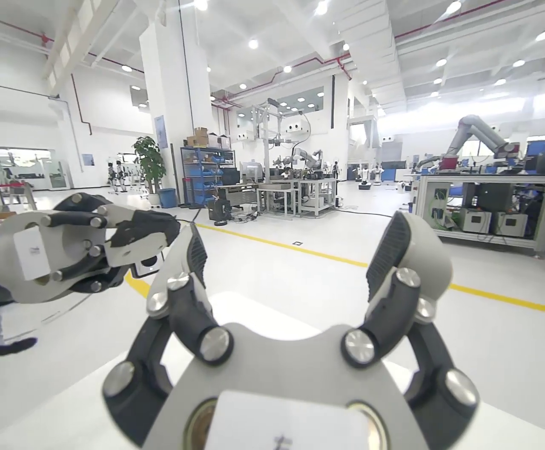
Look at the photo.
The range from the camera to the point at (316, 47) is 476 cm.
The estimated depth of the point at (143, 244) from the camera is 16 cm.
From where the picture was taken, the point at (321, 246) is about 267 cm away.
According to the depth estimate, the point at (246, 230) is 338 cm from the camera.
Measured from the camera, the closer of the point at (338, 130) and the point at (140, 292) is the point at (140, 292).
